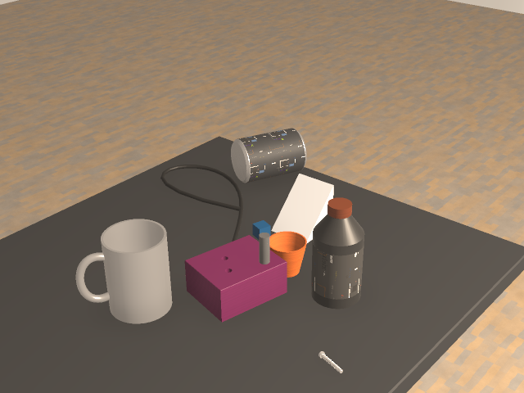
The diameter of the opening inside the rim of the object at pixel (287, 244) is 4.9 cm.
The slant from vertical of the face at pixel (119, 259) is 0°.
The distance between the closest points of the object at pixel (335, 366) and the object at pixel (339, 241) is 9.1 cm.
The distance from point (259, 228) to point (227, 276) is 17.0 cm.
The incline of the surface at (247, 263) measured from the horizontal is 0°.
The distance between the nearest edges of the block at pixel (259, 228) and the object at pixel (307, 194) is 1.0 cm.
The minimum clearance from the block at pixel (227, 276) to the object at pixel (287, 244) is 0.5 cm.
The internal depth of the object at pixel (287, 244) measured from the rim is 4.4 cm.
